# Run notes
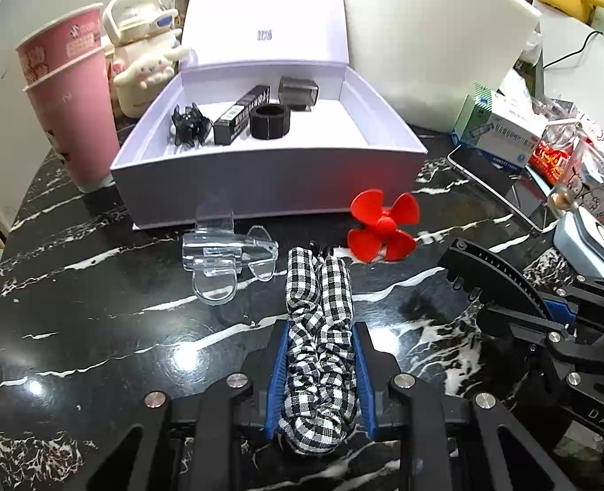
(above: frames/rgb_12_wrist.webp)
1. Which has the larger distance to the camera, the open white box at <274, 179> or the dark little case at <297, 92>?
The dark little case.
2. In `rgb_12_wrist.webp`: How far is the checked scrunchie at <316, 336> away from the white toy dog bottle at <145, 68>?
Approx. 339 mm.
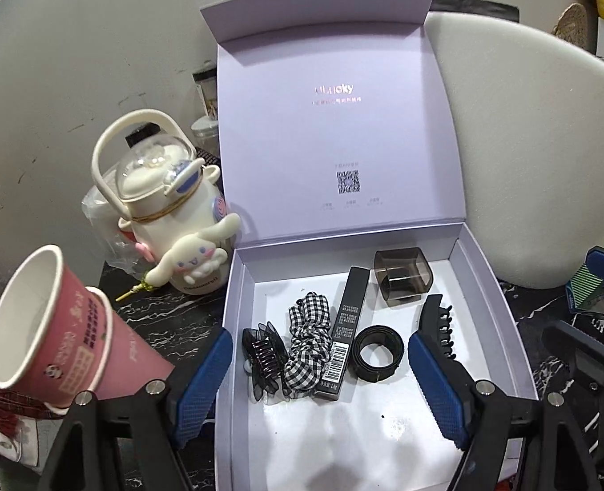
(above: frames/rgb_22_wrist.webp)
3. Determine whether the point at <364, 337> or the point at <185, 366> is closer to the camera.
The point at <185, 366>.
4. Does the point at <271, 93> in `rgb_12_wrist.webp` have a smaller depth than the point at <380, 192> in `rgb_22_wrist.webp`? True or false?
False.
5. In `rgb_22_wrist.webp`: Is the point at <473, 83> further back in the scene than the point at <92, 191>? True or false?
False.
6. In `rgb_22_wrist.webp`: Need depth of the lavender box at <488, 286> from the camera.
Approx. 191 mm.
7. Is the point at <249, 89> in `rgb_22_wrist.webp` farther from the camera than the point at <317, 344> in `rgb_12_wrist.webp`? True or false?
True.
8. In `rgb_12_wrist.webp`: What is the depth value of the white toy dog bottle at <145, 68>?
Approx. 234 mm.
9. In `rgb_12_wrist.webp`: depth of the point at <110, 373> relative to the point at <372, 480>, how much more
Approx. 23 mm.
